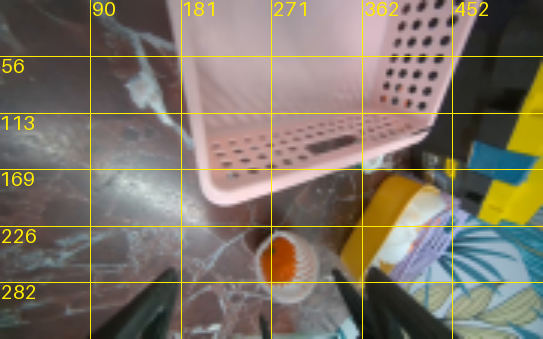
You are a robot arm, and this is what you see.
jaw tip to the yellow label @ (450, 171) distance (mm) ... 417
